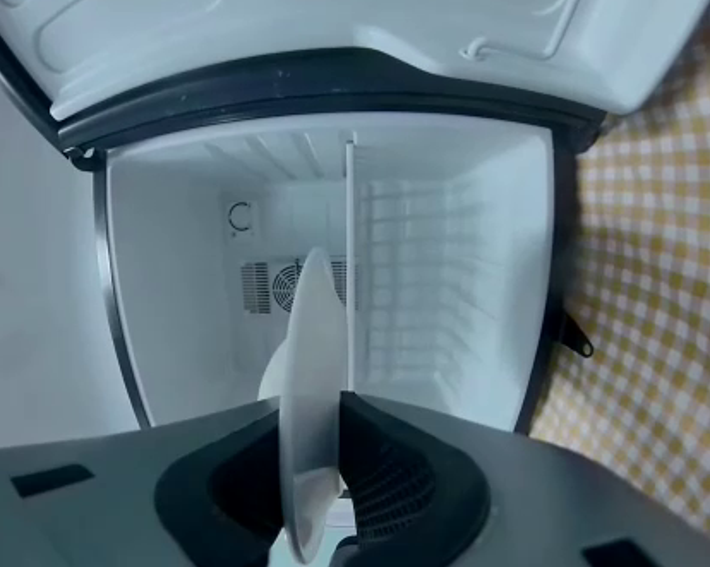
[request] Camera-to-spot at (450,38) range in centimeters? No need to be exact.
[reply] 8 centimeters
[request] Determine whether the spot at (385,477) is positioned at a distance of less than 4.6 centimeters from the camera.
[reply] no
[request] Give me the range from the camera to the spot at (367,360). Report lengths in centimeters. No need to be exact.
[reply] 45 centimeters
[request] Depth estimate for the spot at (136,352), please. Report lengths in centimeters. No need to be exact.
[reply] 22 centimeters
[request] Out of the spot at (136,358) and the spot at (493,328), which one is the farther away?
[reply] the spot at (493,328)
